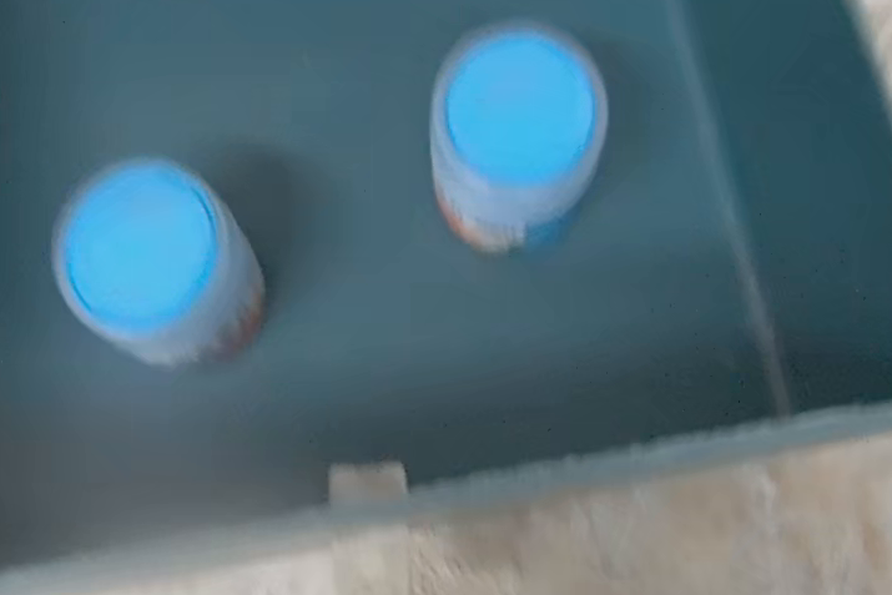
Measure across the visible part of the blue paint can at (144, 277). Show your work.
Physical size ~ 3.3 cm
Edge pixels: (82, 322), (231, 216)
Size in the image = sqrt((231 - 82)**2 + (322 - 216)**2) = 183 px
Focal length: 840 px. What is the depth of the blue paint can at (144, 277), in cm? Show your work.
Depth = focal length * physical size / size in the image = 840 * 3.3 / 183 = 15.1 cm
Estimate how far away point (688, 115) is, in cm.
19.8
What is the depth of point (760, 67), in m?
0.17
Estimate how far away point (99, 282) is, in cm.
15.6
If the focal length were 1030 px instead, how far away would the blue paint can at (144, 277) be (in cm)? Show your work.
Depth = focal length * physical size / size in the image = 1030 * 3.3 / 183 = 18.6 cm
